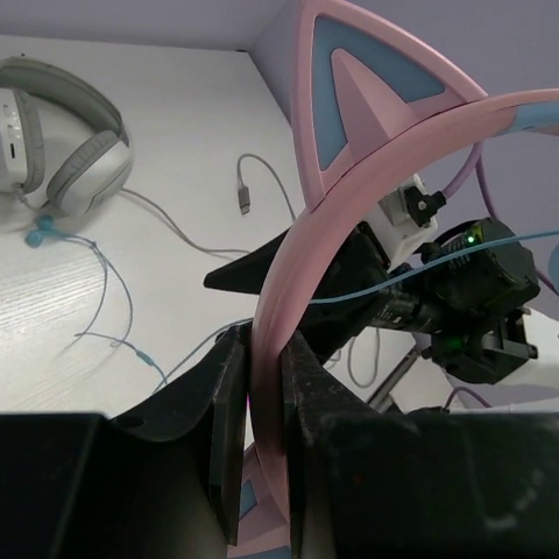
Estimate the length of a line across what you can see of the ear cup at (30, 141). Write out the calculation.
Physical size ≈ 9.8 cm
Edges: (26, 93), (35, 188)
Size in the image = √((35 - 26)² + (188 - 93)²) = 95 px
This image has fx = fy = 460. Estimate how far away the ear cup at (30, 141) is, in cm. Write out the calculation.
Distance = focal length · physical size / size in the image = 460 · 9.8 / 95 = 47.5 cm
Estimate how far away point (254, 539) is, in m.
0.155
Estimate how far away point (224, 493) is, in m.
0.086
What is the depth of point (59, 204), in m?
0.497
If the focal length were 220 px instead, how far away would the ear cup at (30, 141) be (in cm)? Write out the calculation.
Distance = focal length · physical size / size in the image = 220 · 9.8 / 95 = 22.7 cm
